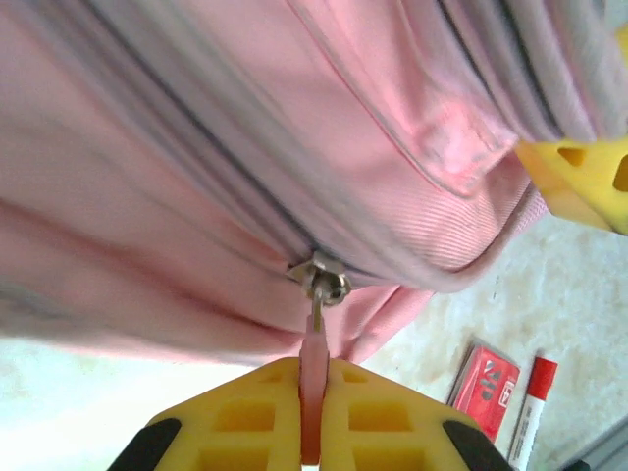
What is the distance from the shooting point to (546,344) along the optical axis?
1.271 feet

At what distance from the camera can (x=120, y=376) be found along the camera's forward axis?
0.597 feet

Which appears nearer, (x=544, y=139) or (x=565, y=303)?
(x=544, y=139)

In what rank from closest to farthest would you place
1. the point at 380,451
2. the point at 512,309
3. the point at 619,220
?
the point at 380,451 < the point at 619,220 < the point at 512,309

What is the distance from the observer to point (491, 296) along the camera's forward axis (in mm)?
331

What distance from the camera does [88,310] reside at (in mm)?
170

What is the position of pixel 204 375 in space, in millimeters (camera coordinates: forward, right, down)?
(204, -54, 72)

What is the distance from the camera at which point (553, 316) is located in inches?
15.40

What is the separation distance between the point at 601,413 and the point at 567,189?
52.5cm

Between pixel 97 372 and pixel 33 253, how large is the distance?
0.202 ft

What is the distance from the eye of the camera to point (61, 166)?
0.506 feet

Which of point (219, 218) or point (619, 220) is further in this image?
point (219, 218)

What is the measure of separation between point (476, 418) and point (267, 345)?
222 millimetres

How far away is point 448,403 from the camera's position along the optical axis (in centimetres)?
31.0

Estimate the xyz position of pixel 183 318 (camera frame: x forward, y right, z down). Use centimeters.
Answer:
(18.7, -6.0, 3.9)

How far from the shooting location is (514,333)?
1.165 ft

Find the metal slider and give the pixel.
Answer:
(324,283)

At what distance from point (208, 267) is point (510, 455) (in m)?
0.359
